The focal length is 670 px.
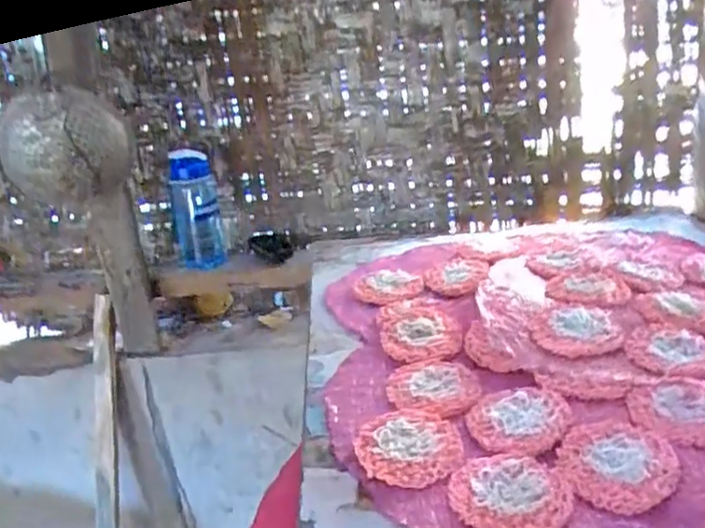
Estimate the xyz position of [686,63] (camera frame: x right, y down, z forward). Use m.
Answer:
(0.530, -0.318, 1.062)

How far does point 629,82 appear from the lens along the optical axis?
3.604 ft

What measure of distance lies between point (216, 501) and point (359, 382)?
31.05 inches

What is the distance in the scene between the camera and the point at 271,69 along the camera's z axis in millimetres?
1125

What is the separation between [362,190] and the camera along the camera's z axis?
1209 mm

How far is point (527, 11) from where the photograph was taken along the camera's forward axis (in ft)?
3.35

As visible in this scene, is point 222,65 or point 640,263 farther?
point 222,65

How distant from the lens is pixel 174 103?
3.709 feet

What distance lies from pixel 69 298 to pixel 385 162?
2.012 feet

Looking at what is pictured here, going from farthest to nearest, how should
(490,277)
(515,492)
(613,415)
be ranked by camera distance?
(490,277) → (613,415) → (515,492)

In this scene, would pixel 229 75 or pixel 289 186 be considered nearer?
pixel 229 75

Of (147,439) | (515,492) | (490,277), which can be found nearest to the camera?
(515,492)

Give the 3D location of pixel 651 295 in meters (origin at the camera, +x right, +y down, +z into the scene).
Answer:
(0.303, 0.032, 0.678)

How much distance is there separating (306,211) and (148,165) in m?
0.29

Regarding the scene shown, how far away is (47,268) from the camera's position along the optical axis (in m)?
1.19

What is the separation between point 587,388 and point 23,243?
103.7 centimetres

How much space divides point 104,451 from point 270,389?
1.089 feet

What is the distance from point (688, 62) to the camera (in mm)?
1062

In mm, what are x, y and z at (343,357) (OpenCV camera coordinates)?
(-9, 94, 665)

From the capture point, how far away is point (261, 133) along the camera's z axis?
118.5 centimetres

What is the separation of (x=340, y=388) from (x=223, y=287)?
0.62 m

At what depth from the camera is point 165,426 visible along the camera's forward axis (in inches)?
46.76
